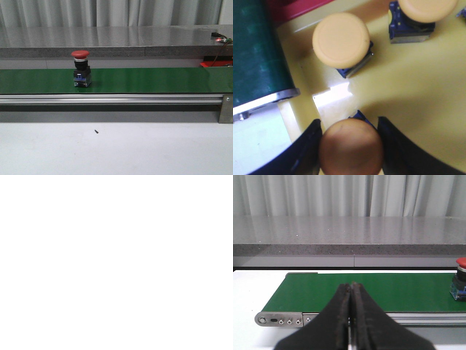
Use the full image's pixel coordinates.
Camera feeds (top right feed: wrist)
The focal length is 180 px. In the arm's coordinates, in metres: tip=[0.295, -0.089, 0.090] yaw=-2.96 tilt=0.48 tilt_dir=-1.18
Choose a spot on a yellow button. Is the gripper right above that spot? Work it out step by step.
Yellow button: at (351, 147)
Going straight down, the gripper lands at: (353, 132)
Error right in the picture ≈ 0.001 m
Error up in the picture ≈ -0.003 m
Picture right, in the arm's axes = (cos(yaw), sin(yaw)) = (cos(-2.96), sin(-2.96)) = (-0.984, -0.181)
Picture up, in the arm's axes = (-sin(yaw), cos(yaw)) = (0.181, -0.984)
Move = error right × picture right + error up × picture up = 0.001 × (-0.984, -0.181) + (-0.003) × (0.181, -0.984) = (-0.002, 0.003) m
Target = tip + move = (0.295, -0.089) + (-0.002, 0.003) = (0.293, -0.086) m
Distance to move = √((-0.002)² + 0.003²) = 0.004 m
Lined up (within 0.02 m)? 0.004 < 0.02, so yes
